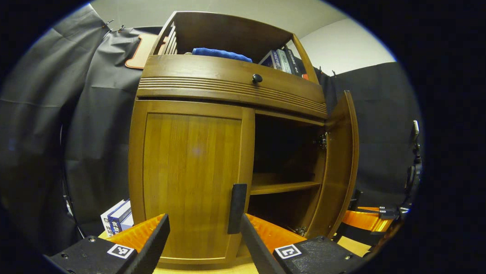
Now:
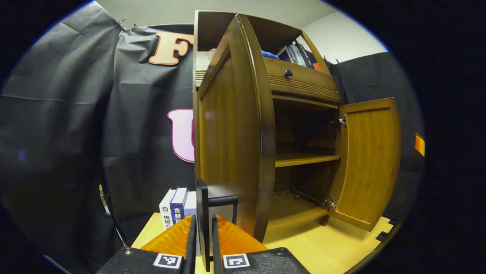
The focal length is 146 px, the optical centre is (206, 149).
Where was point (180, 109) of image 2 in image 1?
hidden
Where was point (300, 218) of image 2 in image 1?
hidden
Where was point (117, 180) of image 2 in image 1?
[79, 182]
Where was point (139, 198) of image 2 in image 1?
[99, 201]
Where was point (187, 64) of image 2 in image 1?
hidden
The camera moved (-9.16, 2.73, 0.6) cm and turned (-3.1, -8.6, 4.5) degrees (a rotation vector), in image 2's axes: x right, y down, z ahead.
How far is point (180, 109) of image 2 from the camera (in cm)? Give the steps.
Same point in image 1: hidden, so can't triangulate
Estimated depth ≈ 72.5 cm
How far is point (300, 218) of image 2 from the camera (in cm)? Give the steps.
Same point in image 1: hidden, so can't triangulate
Estimated depth ≈ 43.5 cm
